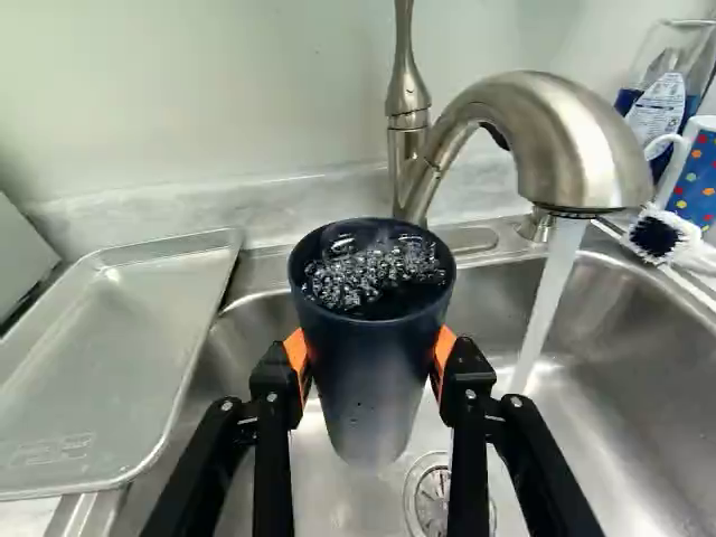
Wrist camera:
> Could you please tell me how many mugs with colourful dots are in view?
There is one mug with colourful dots.
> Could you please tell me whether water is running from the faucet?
Yes, it is running.
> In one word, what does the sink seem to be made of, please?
Metal
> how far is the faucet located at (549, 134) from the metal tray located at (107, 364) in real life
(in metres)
Approximately 0.408 m.
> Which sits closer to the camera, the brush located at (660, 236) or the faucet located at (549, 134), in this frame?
The faucet, I think.
